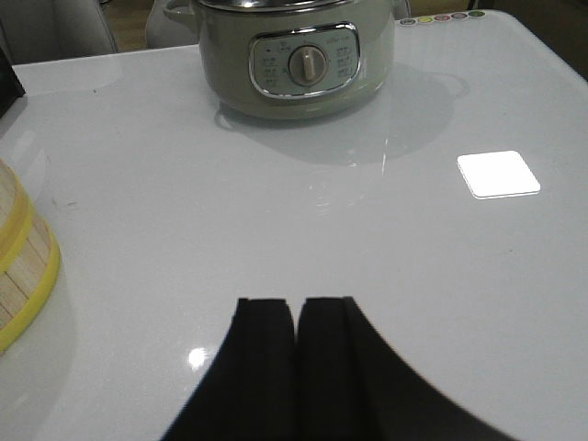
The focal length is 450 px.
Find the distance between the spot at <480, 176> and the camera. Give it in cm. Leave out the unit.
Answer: 44.8
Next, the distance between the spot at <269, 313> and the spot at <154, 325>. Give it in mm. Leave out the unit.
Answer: 278
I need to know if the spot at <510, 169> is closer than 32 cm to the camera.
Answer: No.
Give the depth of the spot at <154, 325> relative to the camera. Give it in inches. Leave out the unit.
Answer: 14.0
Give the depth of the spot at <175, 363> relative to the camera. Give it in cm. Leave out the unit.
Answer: 32.9
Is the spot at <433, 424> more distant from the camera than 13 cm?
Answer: No.
